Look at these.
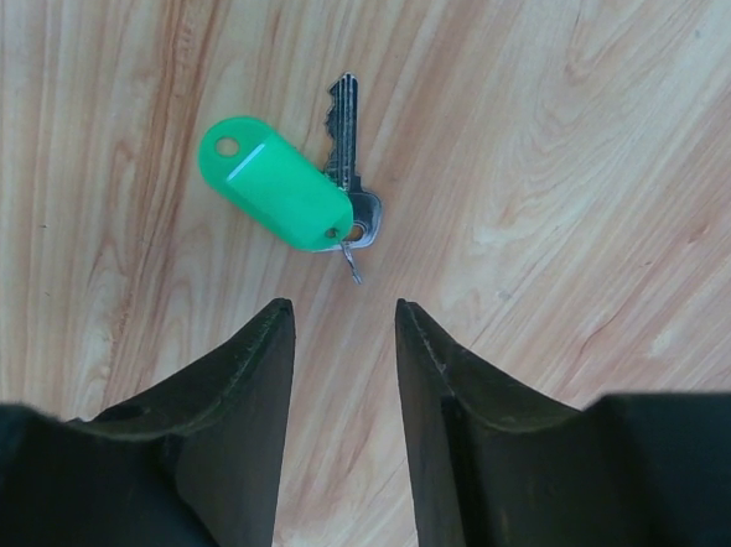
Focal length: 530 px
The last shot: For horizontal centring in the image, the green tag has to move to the right.
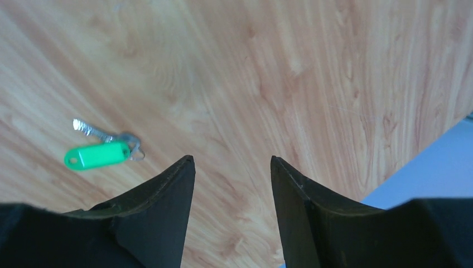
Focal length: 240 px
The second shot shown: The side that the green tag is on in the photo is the left.
